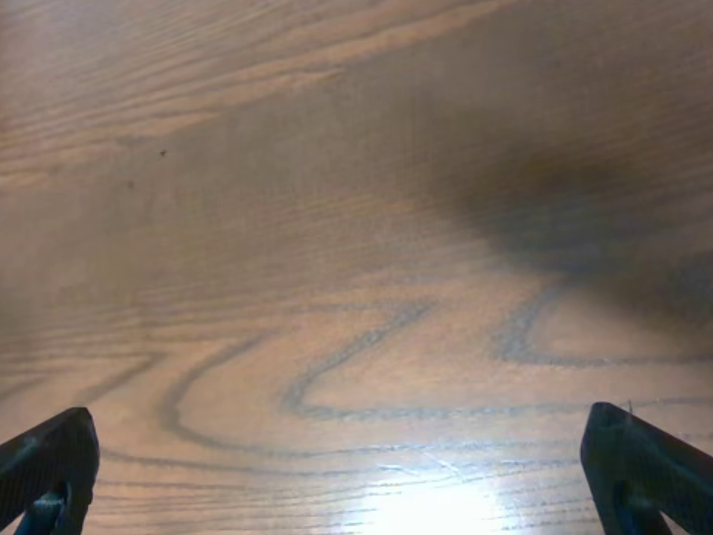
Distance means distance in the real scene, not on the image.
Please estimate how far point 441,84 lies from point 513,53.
47 mm
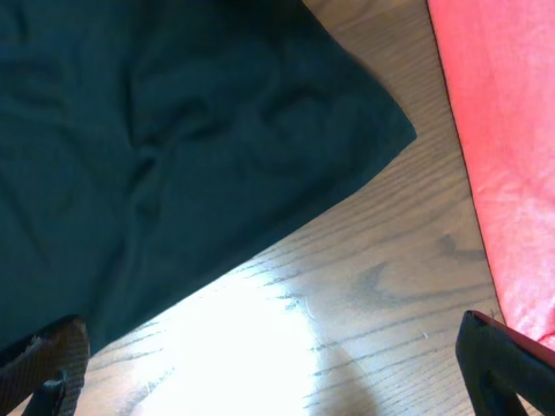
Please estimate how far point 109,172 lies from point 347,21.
209 mm
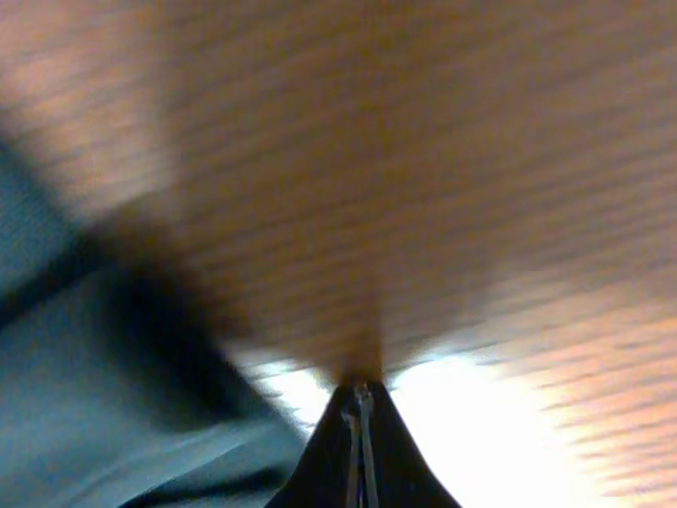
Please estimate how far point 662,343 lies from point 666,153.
39 mm
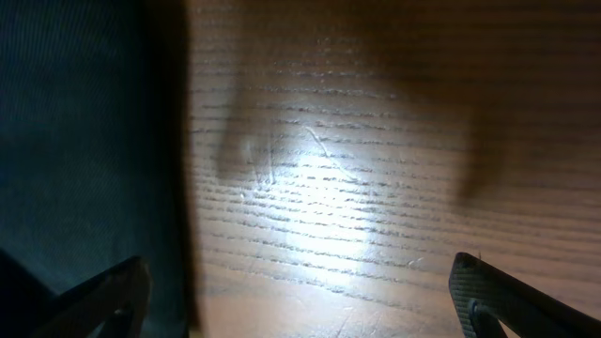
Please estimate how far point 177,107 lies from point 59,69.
41 mm
